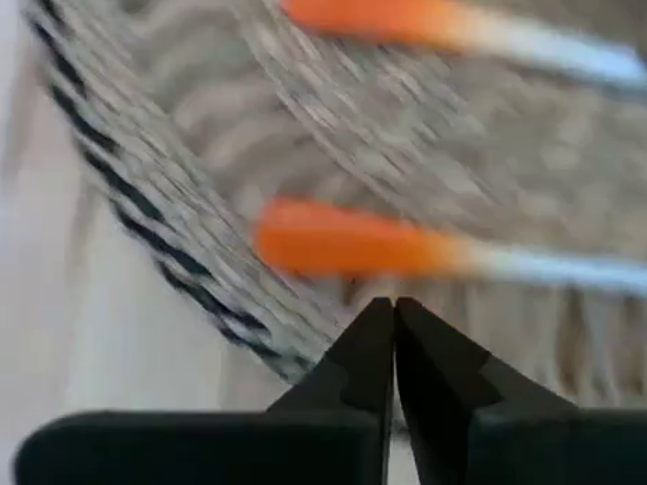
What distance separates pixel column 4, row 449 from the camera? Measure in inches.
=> Close to 6in.
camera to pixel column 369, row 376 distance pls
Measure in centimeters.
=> It's roughly 7cm from the lens.
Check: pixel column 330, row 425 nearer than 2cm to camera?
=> no
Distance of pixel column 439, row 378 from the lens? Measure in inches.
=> 3in, roughly.
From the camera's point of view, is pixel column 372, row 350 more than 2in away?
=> yes
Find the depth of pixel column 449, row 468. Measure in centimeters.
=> Close to 7cm.
